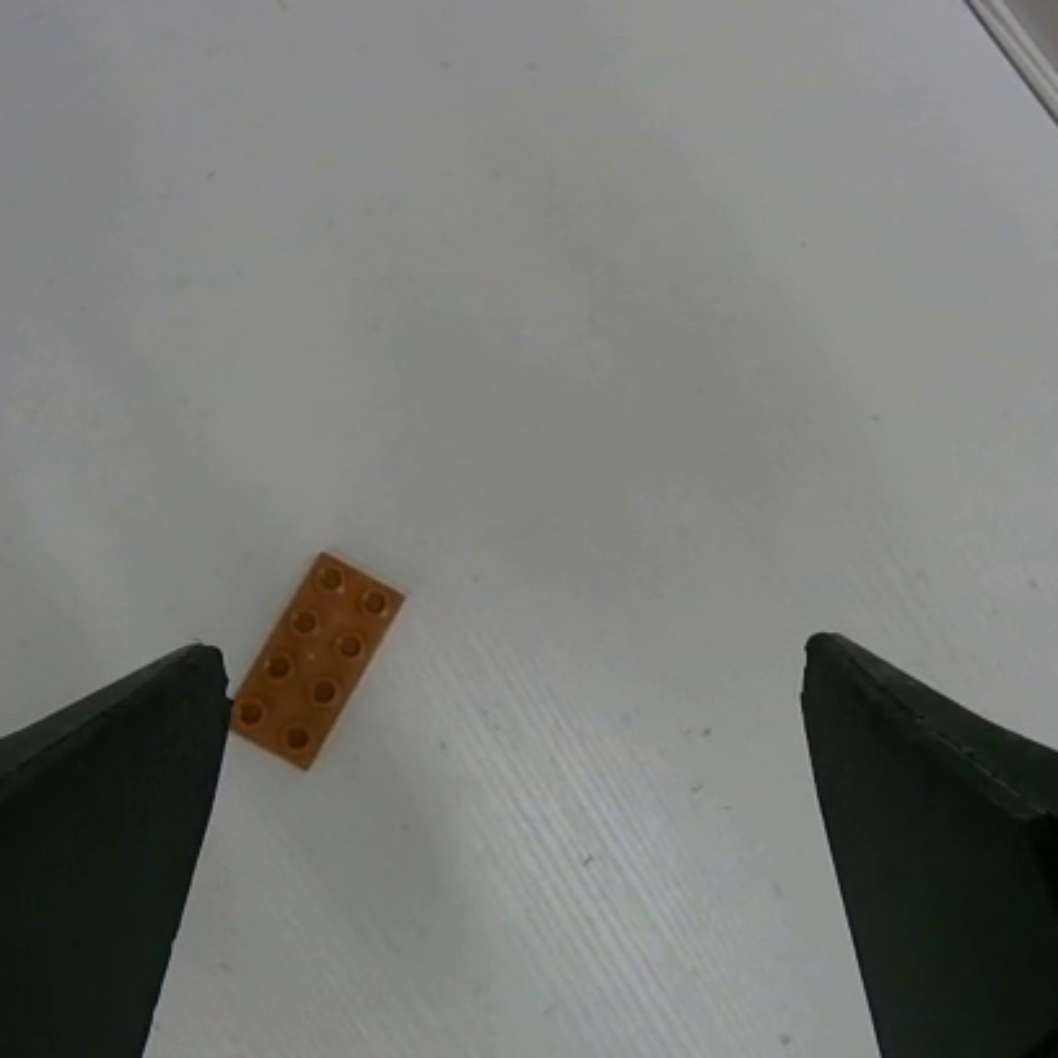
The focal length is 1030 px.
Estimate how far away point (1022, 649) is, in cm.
38.2
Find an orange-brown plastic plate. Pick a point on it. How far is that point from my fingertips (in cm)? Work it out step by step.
Where the fingertips would meet: pixel (513, 663), depth ≈ 14.9 cm
Orange-brown plastic plate: pixel (328, 634), depth ≈ 32.8 cm
Ahead = object depth - fingertip depth = 32.8 - 14.9 = 17.9 cm
Right of the fingertips ≈ -6.6 cm
Down from the fingertips ≈ 1.4 cm
Straight-line distance = √(ahead² + right² + down²) = √(17.9² + (-6.6)² + 1.4²) = 19.1 cm
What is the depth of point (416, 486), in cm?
35.4
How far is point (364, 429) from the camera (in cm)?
35.5
